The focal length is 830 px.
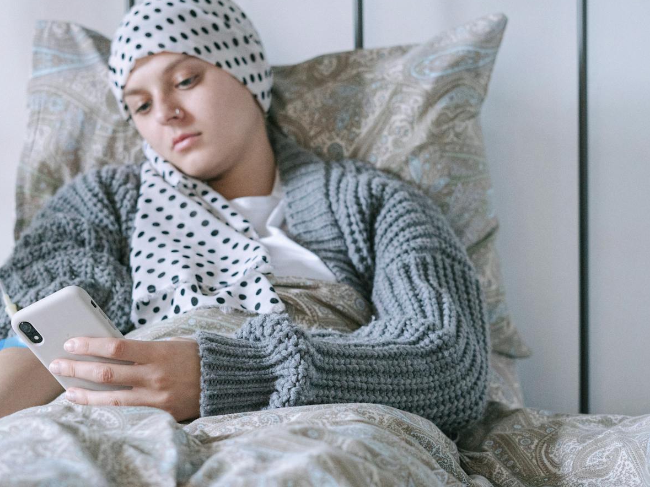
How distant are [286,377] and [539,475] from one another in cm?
28

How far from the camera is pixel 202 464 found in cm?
58

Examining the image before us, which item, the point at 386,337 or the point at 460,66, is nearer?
the point at 386,337

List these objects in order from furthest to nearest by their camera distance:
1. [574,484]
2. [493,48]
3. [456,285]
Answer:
[493,48] > [456,285] > [574,484]

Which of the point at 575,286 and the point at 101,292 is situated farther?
the point at 575,286

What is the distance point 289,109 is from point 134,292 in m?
0.38

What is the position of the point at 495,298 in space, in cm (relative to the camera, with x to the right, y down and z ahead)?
(24, 8, 119)

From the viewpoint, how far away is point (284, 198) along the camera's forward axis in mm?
1170

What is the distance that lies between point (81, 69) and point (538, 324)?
818 millimetres

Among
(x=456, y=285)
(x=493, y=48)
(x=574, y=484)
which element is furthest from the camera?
(x=493, y=48)

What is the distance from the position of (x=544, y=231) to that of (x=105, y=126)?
71 centimetres

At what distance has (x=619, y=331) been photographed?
136 cm

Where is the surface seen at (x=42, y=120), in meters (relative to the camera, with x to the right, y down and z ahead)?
(-0.41, -0.18, 1.22)

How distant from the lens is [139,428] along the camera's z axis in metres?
0.61

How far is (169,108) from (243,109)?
0.34 ft

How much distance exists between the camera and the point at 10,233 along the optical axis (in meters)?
1.35

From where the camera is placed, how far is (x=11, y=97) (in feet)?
4.40

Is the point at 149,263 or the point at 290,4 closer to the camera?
the point at 149,263

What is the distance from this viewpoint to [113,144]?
123 centimetres

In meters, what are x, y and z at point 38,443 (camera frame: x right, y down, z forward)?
(-0.19, 0.13, 0.55)

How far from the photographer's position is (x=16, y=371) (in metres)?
0.89

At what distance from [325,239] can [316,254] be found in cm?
2

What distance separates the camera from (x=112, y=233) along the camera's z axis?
1113mm
